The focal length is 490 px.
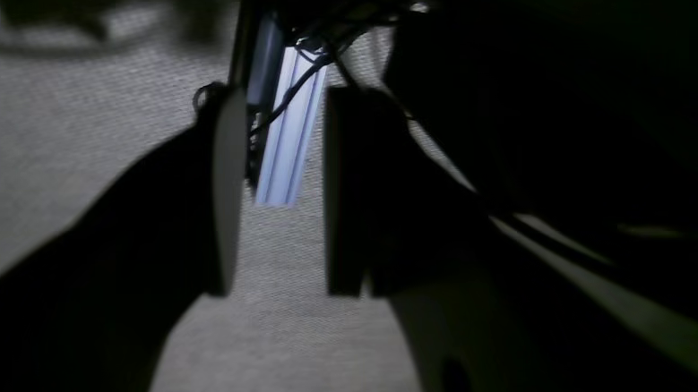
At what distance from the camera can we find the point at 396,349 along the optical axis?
78.0 cm

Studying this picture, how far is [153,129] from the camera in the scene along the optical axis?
1.721 feet

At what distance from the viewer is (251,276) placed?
645mm

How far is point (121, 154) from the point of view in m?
0.53

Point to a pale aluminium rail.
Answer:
(288, 125)

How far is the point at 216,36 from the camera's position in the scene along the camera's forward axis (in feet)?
1.59

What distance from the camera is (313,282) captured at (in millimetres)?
674
